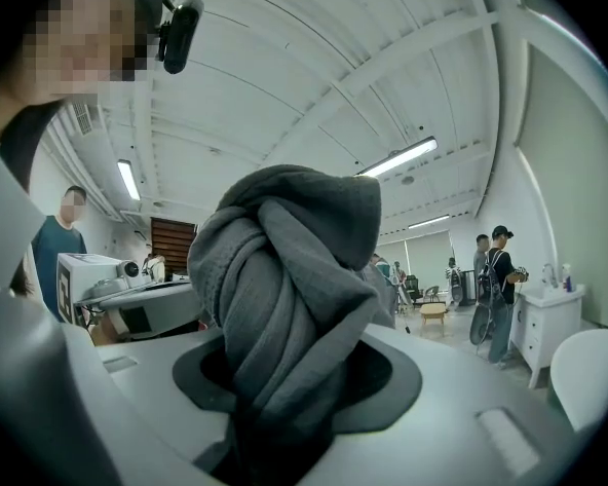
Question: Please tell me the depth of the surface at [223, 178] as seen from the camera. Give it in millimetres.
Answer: I'd say 2469 mm.

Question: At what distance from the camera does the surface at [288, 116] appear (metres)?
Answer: Estimated at 1.488 m.

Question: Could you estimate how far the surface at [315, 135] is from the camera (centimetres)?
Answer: Roughly 175.4 cm.

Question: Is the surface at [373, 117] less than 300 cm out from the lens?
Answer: yes

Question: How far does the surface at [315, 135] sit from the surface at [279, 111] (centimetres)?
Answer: Approximately 54.5 cm.

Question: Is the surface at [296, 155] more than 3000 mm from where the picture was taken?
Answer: no

